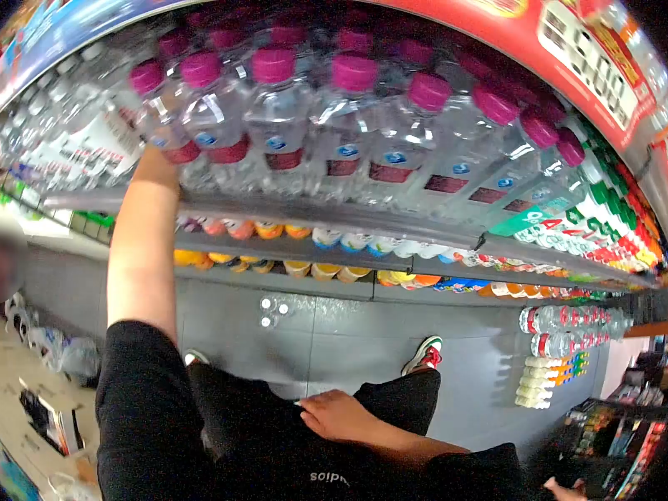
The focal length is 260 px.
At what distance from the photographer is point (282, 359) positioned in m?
1.02

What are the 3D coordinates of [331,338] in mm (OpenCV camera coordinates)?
(-11, 379, 1069)

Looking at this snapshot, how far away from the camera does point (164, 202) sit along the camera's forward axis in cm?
24.6

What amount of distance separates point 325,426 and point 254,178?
37.6 cm

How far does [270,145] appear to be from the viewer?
0.21m

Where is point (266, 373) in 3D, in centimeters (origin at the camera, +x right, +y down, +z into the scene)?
(-28.8, 52.9, 98.9)

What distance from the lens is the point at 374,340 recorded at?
3.611ft

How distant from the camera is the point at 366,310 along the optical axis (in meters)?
1.12

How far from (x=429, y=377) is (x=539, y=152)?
671 millimetres

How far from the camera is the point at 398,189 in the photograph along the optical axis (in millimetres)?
282

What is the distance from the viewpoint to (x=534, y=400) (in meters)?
0.92

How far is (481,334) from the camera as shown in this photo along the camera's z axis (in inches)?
46.93

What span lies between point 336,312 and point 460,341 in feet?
2.31

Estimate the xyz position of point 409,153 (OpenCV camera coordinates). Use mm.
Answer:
(66, -84, 206)

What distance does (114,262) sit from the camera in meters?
0.19
